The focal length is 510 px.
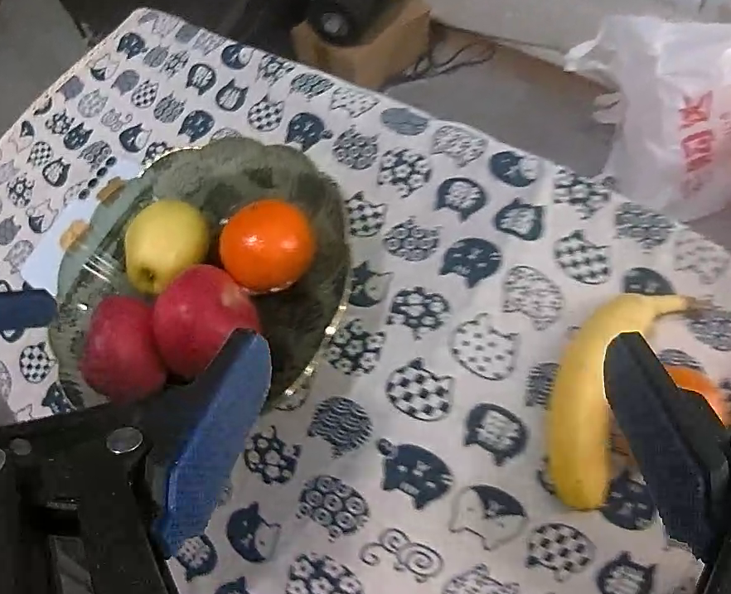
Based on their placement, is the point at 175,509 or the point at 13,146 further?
the point at 13,146

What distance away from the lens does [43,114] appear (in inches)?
19.80

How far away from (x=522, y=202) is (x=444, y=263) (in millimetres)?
70

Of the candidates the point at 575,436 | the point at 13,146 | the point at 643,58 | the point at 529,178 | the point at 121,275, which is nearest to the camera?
the point at 575,436

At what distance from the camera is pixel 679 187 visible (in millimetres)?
629

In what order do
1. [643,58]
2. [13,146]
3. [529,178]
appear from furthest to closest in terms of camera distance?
[643,58] → [13,146] → [529,178]

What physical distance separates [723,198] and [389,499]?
28.54 inches

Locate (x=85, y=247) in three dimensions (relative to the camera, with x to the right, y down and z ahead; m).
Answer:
(-0.243, -0.032, 0.394)

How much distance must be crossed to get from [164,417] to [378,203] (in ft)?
1.03

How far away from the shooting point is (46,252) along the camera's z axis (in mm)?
418

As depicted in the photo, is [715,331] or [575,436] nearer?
[575,436]

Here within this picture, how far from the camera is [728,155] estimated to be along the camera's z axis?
0.59 meters

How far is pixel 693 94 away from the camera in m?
0.54

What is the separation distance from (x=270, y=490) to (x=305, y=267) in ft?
0.48

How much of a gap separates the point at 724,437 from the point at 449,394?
22.8 cm

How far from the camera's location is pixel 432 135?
1.256 feet

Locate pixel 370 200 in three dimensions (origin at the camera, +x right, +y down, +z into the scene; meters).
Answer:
(0.003, -0.073, 0.384)

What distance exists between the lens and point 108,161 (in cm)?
46.1

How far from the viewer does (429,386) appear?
0.30 m

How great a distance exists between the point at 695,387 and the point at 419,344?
166 millimetres

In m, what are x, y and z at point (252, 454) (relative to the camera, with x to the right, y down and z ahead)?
(-0.074, 0.103, 0.315)

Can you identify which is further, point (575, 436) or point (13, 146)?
point (13, 146)

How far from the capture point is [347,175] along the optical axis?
39.8 cm
